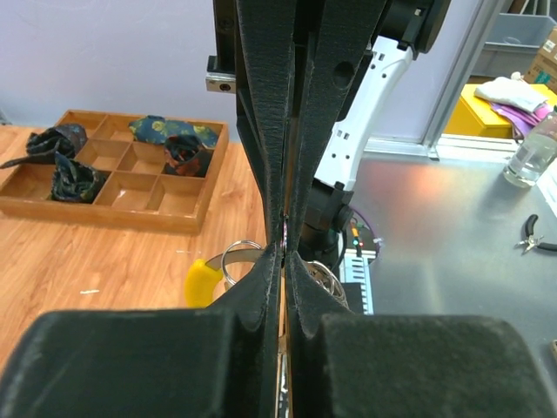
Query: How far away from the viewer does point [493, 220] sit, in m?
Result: It's roughly 0.638 m from the lens.
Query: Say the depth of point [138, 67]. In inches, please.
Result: The depth is 27.4 in.
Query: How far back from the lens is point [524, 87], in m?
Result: Approximately 1.114 m.
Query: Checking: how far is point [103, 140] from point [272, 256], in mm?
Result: Around 660 mm, point to point.
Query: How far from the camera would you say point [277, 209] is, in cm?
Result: 14.6 cm from the camera.
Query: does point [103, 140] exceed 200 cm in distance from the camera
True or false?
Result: False.
